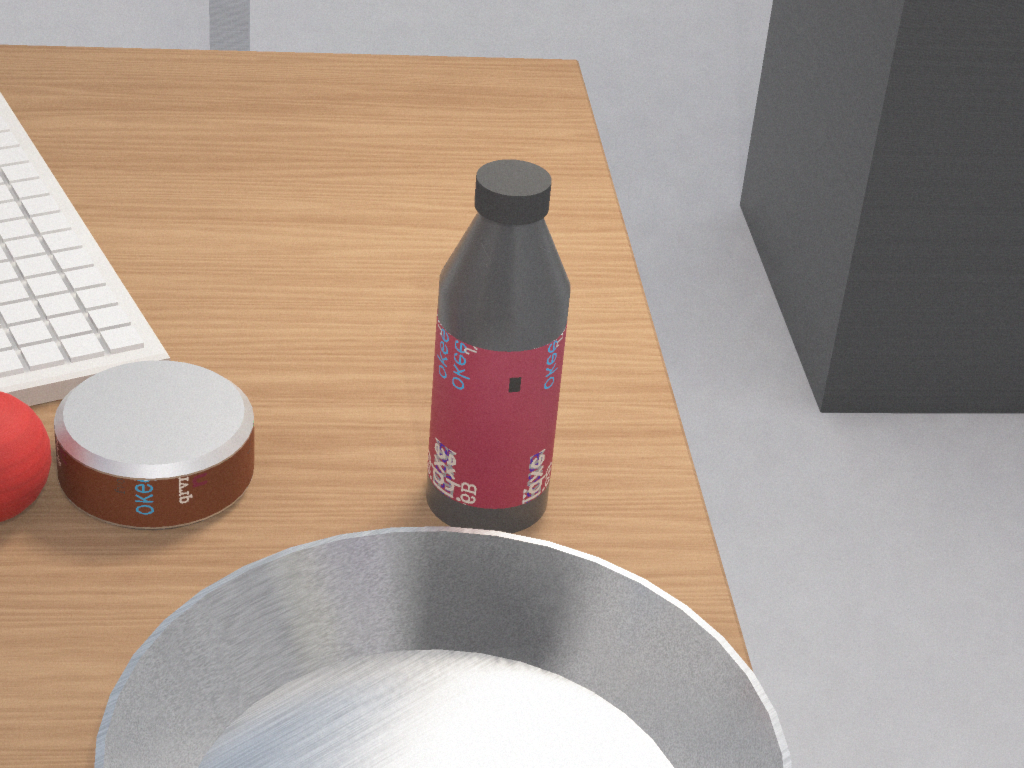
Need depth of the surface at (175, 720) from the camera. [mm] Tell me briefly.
About 696 millimeters.
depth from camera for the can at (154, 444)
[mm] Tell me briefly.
Maybe 806 millimeters.
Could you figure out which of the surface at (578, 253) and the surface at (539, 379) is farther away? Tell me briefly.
The surface at (578, 253) is further.
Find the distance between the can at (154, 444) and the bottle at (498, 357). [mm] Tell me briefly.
~153 millimeters
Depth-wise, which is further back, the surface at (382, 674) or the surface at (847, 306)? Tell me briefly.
I think the surface at (847, 306).
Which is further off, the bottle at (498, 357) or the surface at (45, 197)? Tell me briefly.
Farther: the surface at (45, 197)
